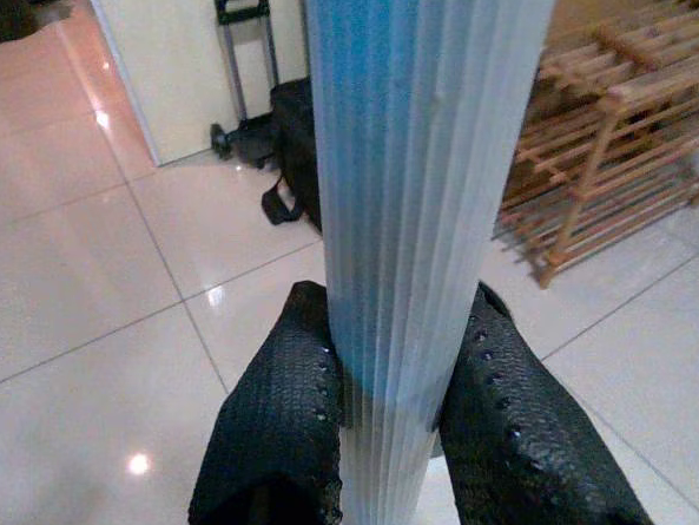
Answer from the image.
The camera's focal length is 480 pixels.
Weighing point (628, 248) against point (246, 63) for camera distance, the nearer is point (628, 248).
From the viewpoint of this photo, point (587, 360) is 0.88 metres away.
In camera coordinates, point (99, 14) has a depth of 1.09 metres.
